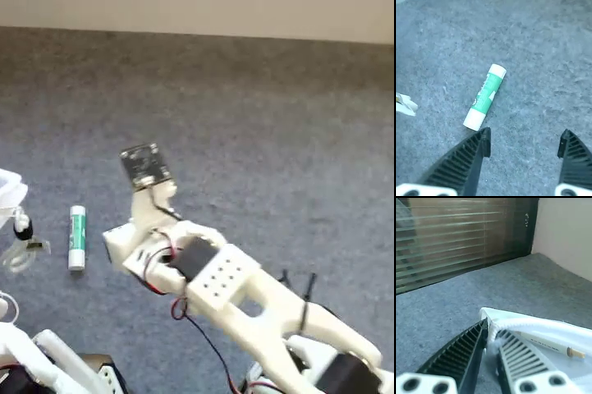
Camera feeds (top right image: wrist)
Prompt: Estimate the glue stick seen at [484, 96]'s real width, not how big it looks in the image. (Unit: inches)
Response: 0.8 in

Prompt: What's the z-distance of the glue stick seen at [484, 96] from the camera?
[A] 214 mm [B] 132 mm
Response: [A] 214 mm

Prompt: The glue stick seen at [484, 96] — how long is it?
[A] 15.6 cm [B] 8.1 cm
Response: [B] 8.1 cm

